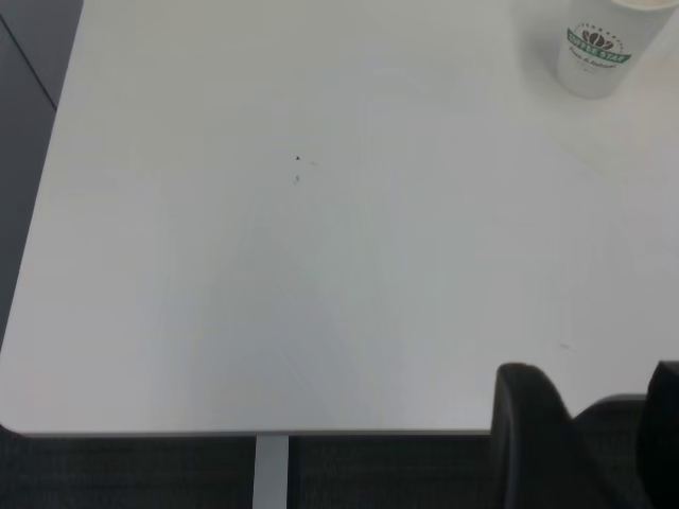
1. Is the separation between the surface at x=145, y=455 and the camera under 200 cm? Answer yes or no.
yes
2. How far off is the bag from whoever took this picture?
I'd need a view that shows the bag, and this one doesn't.
3. Find the white leg. Give the pixel, then the depth in cm.
x=271, y=471, 122.9 cm
